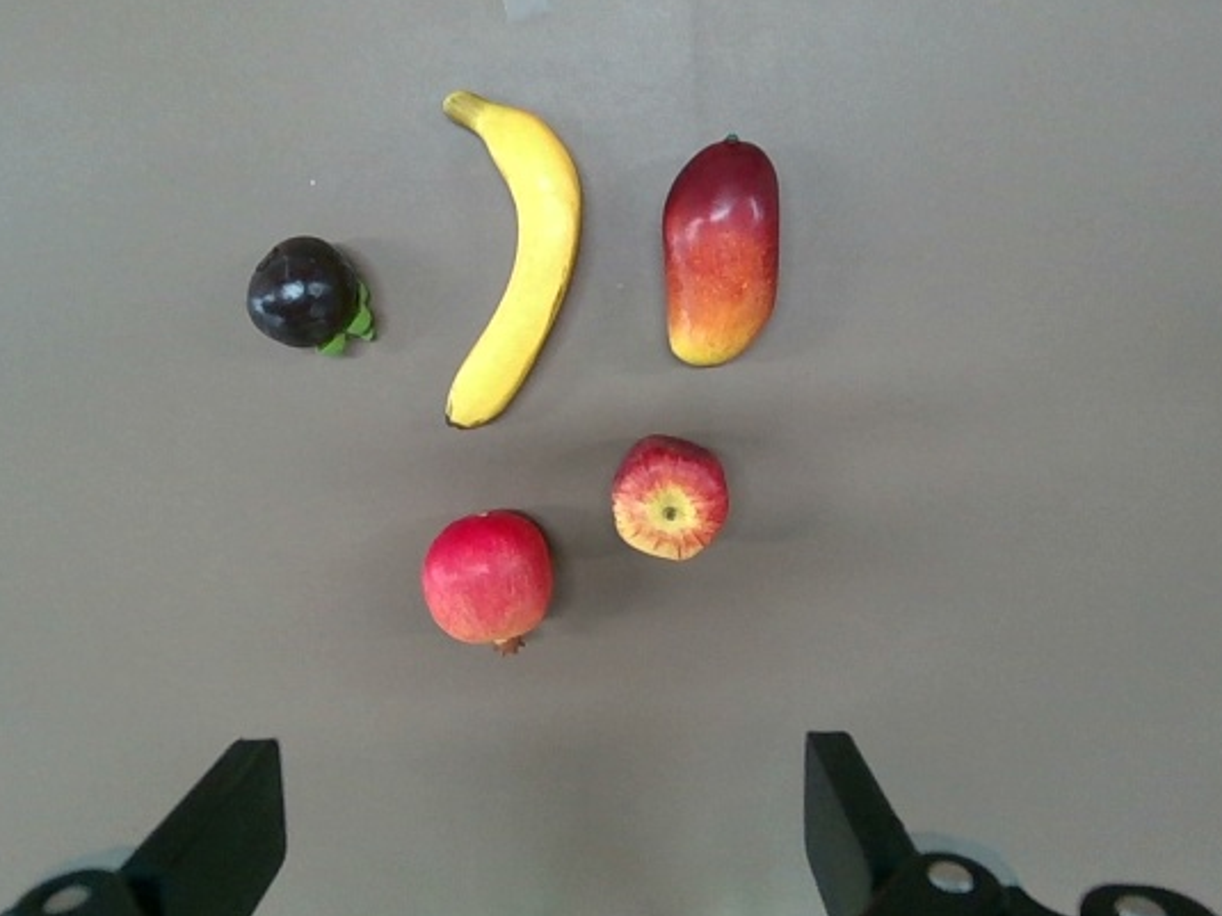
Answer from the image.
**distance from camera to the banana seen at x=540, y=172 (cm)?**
48.3 centimeters

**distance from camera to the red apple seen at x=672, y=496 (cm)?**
49.2 centimeters

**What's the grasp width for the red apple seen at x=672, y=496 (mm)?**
67 millimeters

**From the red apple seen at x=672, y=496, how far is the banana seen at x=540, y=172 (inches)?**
7.6 inches

